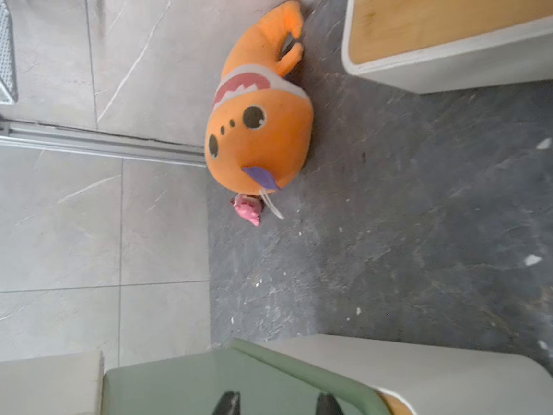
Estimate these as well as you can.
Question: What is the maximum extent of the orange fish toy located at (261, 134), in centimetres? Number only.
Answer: 21.0

